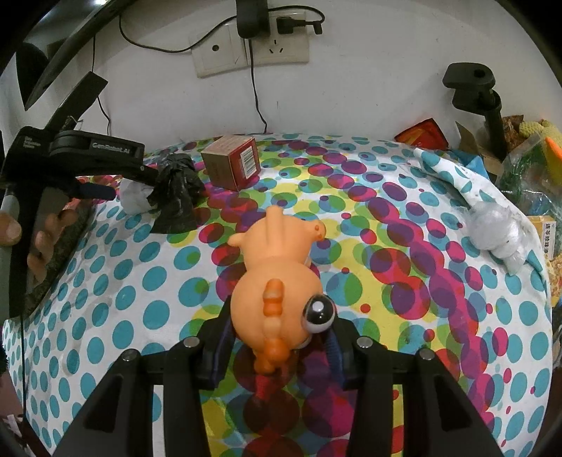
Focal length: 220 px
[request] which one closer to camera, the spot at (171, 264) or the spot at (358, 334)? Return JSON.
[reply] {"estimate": "spot at (358, 334)"}
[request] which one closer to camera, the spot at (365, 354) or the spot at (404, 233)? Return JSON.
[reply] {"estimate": "spot at (365, 354)"}
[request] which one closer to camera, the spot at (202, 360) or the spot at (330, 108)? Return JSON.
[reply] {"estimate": "spot at (202, 360)"}
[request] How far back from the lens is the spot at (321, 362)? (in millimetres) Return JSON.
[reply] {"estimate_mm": 106}
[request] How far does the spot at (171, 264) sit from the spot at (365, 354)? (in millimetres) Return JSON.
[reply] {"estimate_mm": 156}
